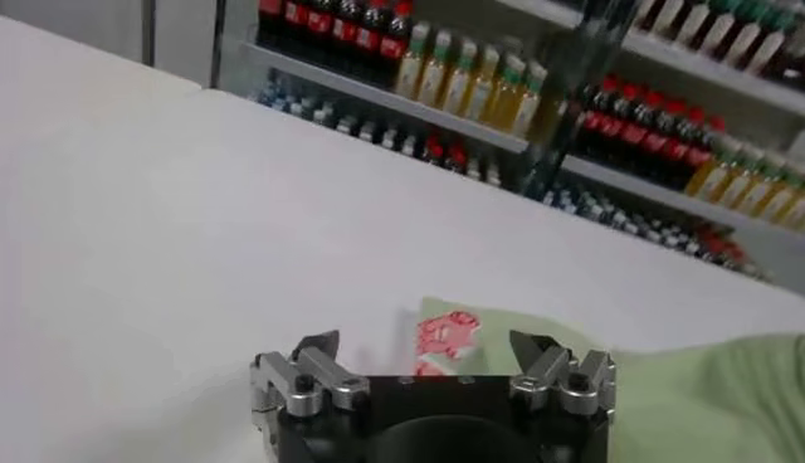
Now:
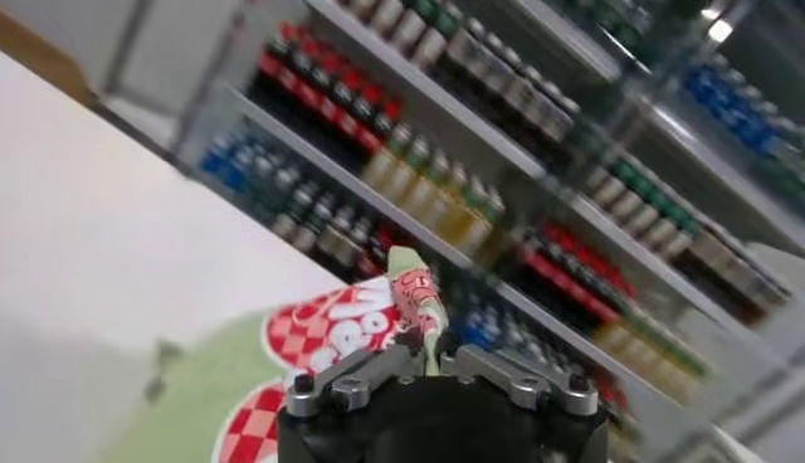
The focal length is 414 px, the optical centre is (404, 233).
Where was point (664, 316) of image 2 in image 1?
[772, 143]
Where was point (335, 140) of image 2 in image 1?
[357, 60]
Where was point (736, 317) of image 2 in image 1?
out of view
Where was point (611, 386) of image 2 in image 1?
[719, 238]
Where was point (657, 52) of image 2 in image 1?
out of view
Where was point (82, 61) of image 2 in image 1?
hidden
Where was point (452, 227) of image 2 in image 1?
[498, 112]
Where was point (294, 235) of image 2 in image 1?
hidden
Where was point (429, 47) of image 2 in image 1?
out of view
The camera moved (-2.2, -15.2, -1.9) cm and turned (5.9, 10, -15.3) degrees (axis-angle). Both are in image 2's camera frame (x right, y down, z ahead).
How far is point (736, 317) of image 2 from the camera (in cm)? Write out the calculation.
In image 1: out of view, so can't triangulate
Depth by eye ≈ 138.0 cm
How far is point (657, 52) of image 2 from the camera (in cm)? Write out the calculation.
In image 1: out of view, so can't triangulate
Depth by eye ≈ 113.0 cm
